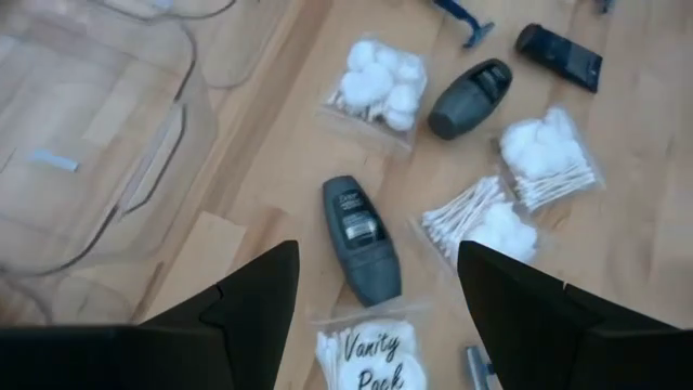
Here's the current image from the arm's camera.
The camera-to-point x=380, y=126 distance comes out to 12.8 in.
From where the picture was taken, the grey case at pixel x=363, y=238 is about 10.6 in away.
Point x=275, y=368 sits 3.4 in from the camera.
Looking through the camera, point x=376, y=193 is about 12.6 in away.
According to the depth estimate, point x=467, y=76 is 12.5 in from the camera.
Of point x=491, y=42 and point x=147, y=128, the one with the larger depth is point x=491, y=42.
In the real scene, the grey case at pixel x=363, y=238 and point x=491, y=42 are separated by 10.4 in, point to point.
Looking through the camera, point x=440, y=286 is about 12.1 in away.
